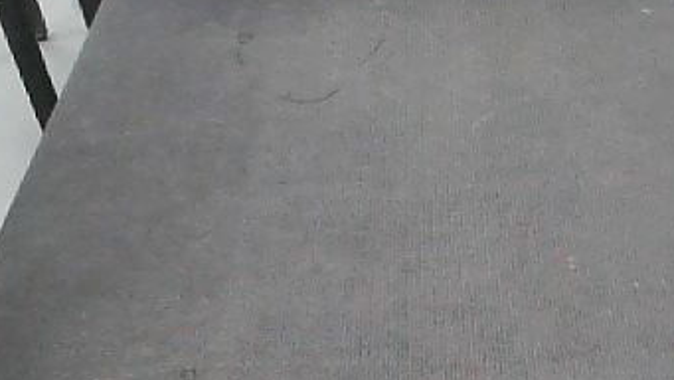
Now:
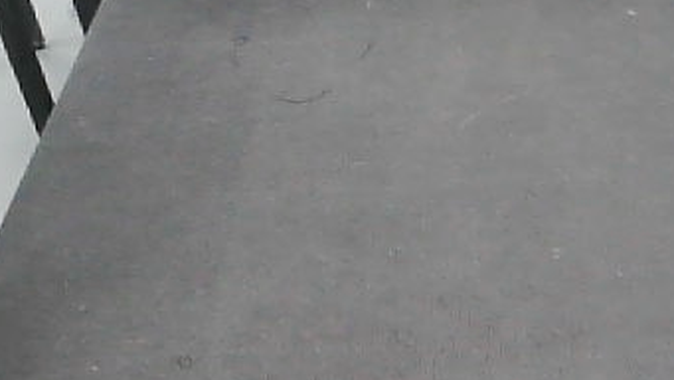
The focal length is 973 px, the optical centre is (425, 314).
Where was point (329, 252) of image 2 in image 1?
[337, 260]
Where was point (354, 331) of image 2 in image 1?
[364, 343]
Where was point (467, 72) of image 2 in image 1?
[478, 72]
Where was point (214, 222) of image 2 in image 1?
[219, 228]
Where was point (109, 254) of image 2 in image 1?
[112, 261]
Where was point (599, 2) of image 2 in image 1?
[614, 0]
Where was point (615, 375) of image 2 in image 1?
out of view
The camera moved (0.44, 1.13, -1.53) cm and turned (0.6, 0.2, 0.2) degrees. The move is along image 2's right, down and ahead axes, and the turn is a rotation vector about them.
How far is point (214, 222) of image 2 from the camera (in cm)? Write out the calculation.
Same point in image 1: (219, 228)
Lens distortion: small
Corrected for the turn = (219, 228) rotated by (-0.6, -0.2, -0.2) degrees = (215, 239)
Parallax in y = 239 - 222 = 17 px
Pixels from centre = 239 - 314 = -75 px
Depth = (focal length * move down - pixels from centre * move ahead) / parallax = (973 * 1.13 - (-75) * (-1.53)) / 17 = (1099.49 - 114.75) / 17 = 984.74 / 17 = 57.9 cm
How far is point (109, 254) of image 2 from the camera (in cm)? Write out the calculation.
Same point in image 1: (112, 261)
Lens distortion: small
Corrected for the turn = (112, 261) rotated by (-0.6, -0.2, -0.2) degrees = (108, 272)
Parallax in y = 272 - 254 = 18 px
Pixels from centre = 272 - 314 = -42 px
Depth = (focal length * move down - pixels from centre * move ahead) / parallax = (973 * 1.13 - (-42) * (-1.53)) / 18 = (1099.49 - 64.26) / 18 = 1035.23 / 18 = 57.5 cm
